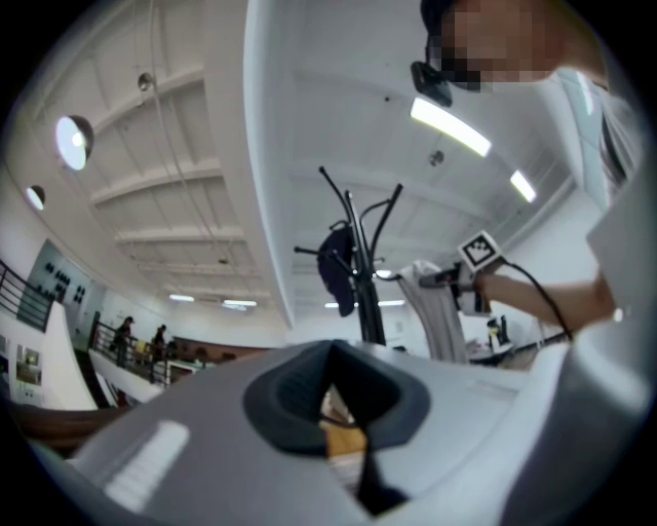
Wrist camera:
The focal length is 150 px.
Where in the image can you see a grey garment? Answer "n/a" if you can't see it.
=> (437, 313)
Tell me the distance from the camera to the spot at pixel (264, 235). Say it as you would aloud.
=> one hundred thirty-three centimetres
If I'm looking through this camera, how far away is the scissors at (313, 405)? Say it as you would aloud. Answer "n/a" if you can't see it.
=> n/a
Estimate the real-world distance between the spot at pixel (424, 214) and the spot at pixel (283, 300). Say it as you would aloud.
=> three hundred fifty-nine centimetres
